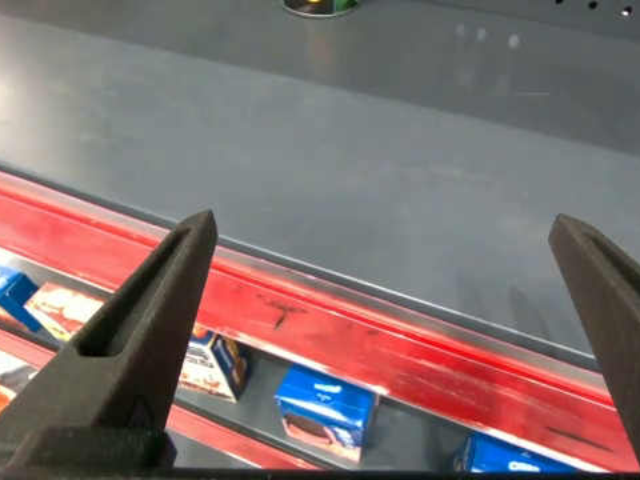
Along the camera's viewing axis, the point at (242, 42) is 299 millimeters out.
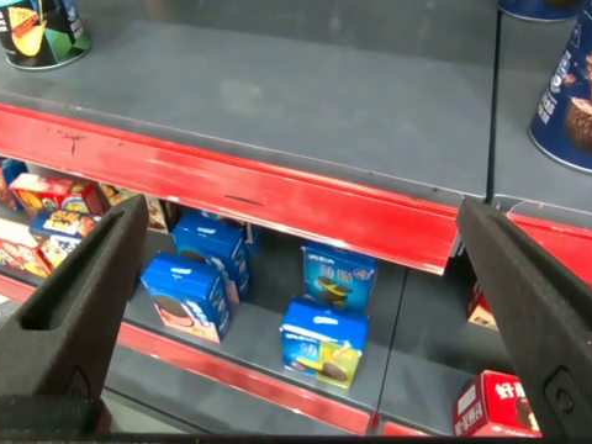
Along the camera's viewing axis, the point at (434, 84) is 291 millimeters out.
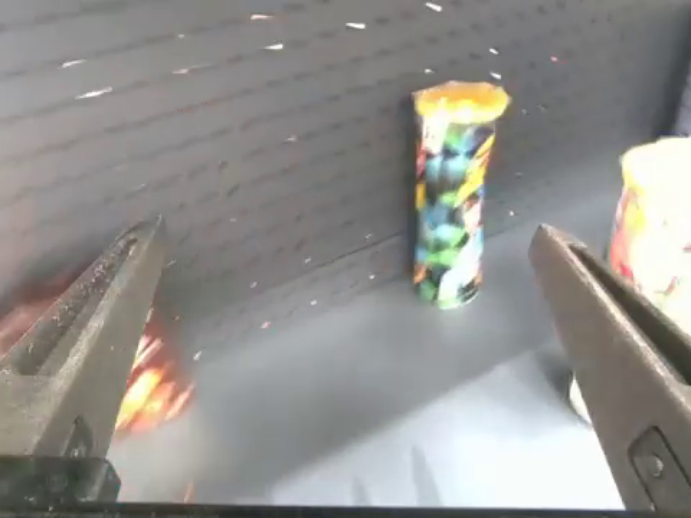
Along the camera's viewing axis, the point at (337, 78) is 391 millimeters out.
